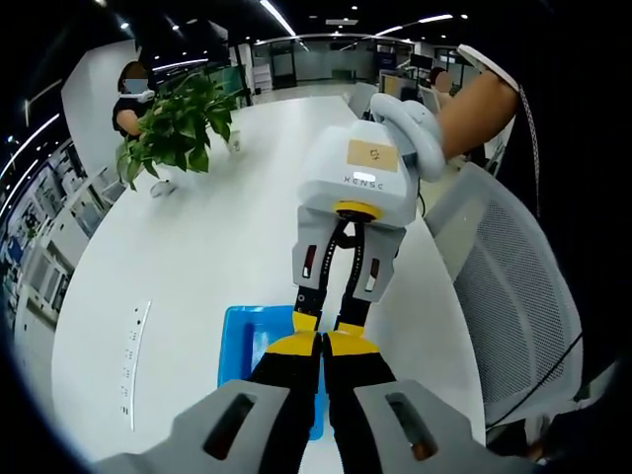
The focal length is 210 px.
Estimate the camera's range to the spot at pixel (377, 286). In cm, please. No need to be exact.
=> Approx. 16 centimeters.
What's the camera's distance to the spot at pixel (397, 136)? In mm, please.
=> Approx. 101 millimeters.
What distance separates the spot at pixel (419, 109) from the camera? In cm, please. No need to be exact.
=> Approx. 9 centimeters.
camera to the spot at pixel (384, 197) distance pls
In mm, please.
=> Approx. 96 millimeters.
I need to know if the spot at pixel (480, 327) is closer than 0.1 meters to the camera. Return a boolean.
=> False
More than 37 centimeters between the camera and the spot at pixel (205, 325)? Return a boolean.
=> False
